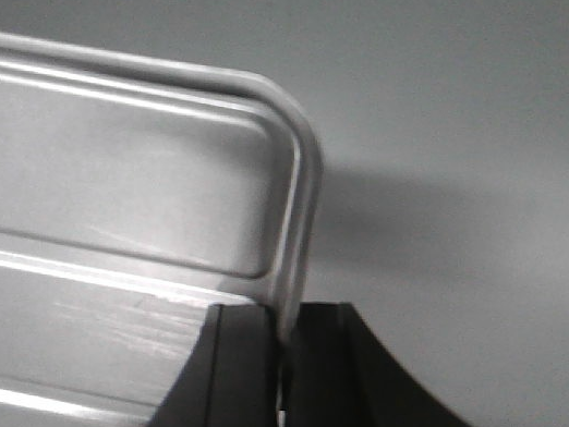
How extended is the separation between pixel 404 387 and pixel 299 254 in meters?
0.06

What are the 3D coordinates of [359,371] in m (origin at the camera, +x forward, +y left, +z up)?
(0.086, -0.012, -0.025)

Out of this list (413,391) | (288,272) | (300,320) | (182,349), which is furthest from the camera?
(182,349)

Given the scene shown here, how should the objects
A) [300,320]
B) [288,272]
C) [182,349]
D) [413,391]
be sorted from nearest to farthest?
[413,391]
[300,320]
[288,272]
[182,349]

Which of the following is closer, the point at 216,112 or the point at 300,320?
the point at 300,320

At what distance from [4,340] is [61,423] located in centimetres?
3.5

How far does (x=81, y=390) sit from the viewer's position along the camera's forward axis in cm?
16.9

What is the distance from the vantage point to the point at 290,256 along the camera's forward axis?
5.24 inches

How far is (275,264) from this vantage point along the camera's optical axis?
0.452 feet

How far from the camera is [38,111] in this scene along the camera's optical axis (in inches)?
5.58

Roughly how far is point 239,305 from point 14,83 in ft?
0.28

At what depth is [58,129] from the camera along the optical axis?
0.14m

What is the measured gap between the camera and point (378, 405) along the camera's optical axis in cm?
7.6

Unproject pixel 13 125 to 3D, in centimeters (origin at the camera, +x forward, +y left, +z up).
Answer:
(14.2, 7.2, 2.3)

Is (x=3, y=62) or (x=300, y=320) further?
(x=3, y=62)

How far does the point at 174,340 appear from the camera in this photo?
0.517 feet

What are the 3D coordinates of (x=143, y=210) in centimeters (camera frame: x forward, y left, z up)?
(15.1, 4.0, 0.1)

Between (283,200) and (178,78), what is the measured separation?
0.04 meters

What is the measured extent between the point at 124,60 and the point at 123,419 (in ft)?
0.36

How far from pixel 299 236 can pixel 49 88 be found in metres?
0.08

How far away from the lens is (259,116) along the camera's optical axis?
14.1 centimetres

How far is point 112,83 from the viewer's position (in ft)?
0.46

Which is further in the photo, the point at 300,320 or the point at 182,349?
the point at 182,349
